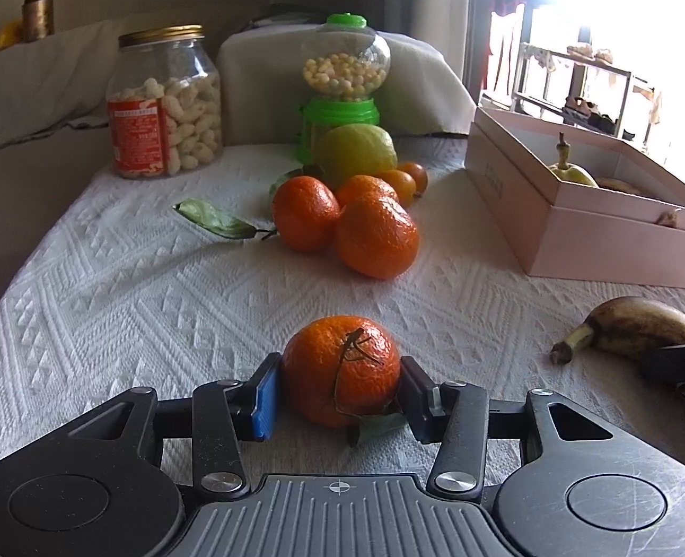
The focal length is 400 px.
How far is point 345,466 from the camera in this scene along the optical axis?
0.133 m

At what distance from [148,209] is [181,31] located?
0.175 meters

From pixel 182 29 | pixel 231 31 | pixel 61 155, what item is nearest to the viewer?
pixel 182 29

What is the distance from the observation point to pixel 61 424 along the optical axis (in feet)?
0.433

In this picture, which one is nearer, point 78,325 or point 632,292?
point 78,325

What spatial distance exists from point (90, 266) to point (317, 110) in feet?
0.797

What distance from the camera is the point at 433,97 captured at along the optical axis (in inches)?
14.47

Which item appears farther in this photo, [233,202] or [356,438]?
[233,202]

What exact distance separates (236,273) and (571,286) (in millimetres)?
216

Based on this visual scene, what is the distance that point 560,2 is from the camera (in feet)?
6.526

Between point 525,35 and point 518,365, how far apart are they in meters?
3.317

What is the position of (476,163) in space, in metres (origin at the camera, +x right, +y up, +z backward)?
(0.128, 0.109, -0.352)

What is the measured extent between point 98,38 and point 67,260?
908 millimetres

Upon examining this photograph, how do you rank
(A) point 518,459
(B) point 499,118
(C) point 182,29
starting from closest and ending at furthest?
(A) point 518,459 → (C) point 182,29 → (B) point 499,118

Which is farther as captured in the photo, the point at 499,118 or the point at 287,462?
the point at 499,118

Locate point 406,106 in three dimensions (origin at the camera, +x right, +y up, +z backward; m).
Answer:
(0.065, 0.174, -0.374)

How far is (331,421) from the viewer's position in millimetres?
131

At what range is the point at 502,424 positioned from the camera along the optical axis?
0.090 meters

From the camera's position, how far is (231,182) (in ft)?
1.094

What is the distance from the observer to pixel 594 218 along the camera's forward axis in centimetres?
21.4

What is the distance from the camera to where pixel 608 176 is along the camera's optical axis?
378 millimetres

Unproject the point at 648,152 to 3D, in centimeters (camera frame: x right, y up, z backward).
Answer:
(165.0, 66.5, -158.1)

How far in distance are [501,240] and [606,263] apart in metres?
0.082
